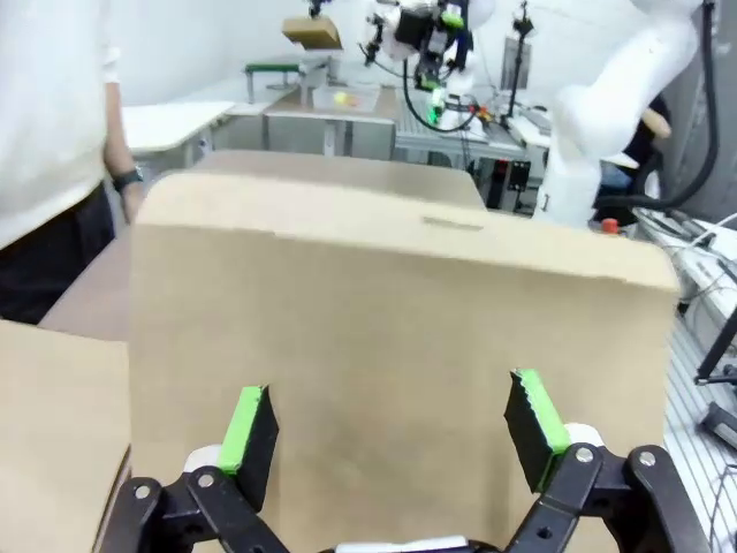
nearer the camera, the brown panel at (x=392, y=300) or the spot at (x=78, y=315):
brown panel at (x=392, y=300)
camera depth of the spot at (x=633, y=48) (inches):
21.1
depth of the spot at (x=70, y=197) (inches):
20.5
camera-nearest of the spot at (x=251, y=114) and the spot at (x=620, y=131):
spot at (x=620, y=131)
